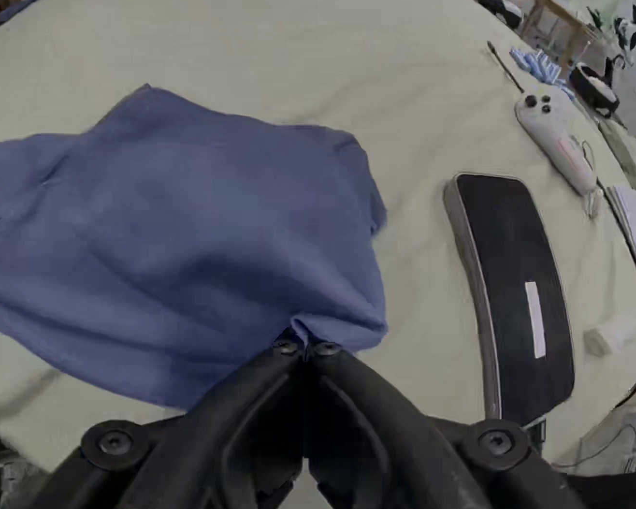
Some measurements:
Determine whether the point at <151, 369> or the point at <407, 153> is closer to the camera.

The point at <151, 369>

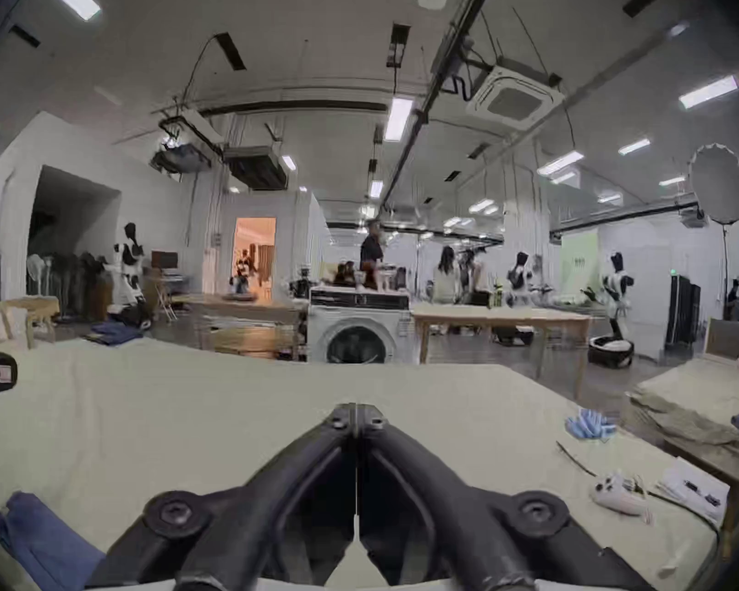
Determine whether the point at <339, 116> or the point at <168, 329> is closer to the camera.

The point at <168, 329>

